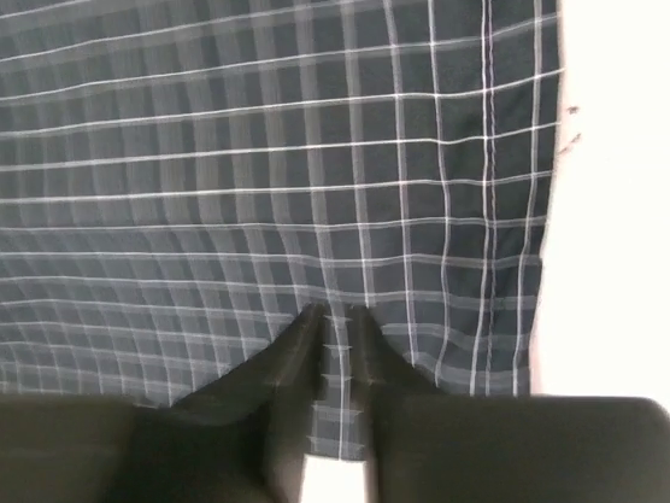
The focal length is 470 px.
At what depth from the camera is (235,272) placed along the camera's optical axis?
0.225 metres

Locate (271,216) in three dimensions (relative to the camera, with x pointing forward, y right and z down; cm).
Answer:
(20.6, -2.7, -1.5)

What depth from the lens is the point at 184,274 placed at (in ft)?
0.773

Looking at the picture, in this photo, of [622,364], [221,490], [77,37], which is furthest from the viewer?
[77,37]

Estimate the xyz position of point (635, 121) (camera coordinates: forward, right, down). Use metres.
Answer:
(0.154, 0.101, -0.044)

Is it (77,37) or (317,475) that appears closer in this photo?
(77,37)

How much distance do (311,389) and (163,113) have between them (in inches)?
5.75

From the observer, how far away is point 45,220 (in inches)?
10.12

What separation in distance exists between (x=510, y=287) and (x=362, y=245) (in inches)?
2.42

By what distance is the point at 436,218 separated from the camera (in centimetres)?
18.3

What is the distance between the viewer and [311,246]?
20.5cm

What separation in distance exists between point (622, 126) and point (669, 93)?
0.053ft

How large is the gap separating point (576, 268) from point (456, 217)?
0.051 metres

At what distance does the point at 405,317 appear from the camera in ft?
0.666

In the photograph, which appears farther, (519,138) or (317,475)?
(317,475)

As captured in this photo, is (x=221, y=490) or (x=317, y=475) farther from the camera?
(x=317, y=475)

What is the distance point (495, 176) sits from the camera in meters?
0.169

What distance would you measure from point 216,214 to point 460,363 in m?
0.126

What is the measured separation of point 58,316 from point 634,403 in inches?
12.21

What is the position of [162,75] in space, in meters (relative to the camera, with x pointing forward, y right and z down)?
(0.200, -0.072, -0.074)

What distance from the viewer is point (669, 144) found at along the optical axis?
0.153 meters

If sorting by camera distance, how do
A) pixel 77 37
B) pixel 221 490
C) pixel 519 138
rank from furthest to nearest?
1. pixel 77 37
2. pixel 519 138
3. pixel 221 490

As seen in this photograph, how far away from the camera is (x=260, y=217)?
208 millimetres
